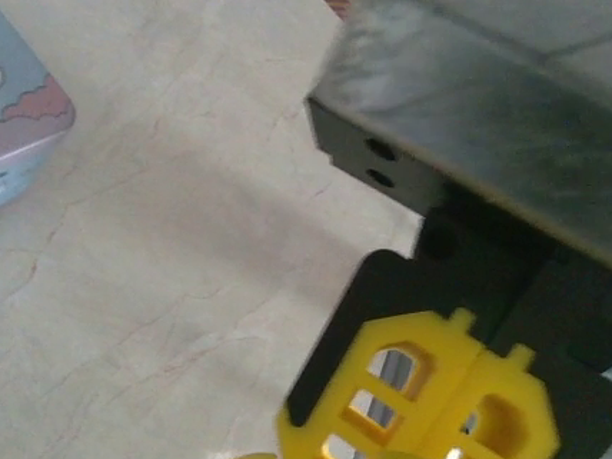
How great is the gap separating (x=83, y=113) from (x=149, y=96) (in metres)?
0.055

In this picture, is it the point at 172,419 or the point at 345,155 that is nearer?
the point at 345,155

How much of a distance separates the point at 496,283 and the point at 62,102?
0.771 ft

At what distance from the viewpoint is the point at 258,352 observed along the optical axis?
14.47 inches

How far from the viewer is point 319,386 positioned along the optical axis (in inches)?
4.03

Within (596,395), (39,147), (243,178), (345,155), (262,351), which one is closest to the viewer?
(596,395)

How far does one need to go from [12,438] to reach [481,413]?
240 mm

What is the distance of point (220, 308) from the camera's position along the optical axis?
36.4 centimetres

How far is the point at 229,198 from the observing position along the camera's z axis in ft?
1.345

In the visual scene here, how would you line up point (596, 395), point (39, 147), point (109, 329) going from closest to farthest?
point (596, 395)
point (39, 147)
point (109, 329)

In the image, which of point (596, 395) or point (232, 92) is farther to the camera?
point (232, 92)

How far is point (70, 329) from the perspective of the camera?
298 mm

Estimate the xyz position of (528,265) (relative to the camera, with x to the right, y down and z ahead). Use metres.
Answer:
(0.039, 0.006, 0.097)

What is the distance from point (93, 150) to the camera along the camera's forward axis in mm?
355

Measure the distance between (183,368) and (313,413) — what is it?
9.56 inches

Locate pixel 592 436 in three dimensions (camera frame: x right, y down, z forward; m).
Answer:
(0.048, 0.034, 0.089)

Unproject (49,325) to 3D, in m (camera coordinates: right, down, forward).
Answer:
(-0.134, 0.050, 0.292)

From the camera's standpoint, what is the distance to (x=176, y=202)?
0.379m

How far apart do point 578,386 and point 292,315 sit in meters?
0.318

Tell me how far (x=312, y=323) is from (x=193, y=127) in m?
0.167

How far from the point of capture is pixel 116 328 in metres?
0.314

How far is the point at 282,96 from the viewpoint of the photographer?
0.501m

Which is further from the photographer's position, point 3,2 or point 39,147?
point 3,2
